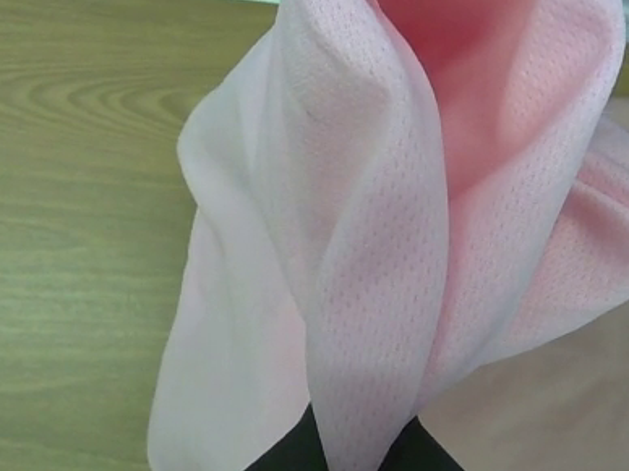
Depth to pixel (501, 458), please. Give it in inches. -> Approx. 12.3 inches
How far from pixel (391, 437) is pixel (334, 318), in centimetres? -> Approx. 2.1 centimetres
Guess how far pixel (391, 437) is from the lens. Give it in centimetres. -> Approx. 9.4 centimetres
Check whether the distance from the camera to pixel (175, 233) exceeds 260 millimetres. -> Yes
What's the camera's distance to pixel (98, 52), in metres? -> Approx. 0.361 metres
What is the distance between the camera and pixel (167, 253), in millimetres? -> Approx. 352 millimetres
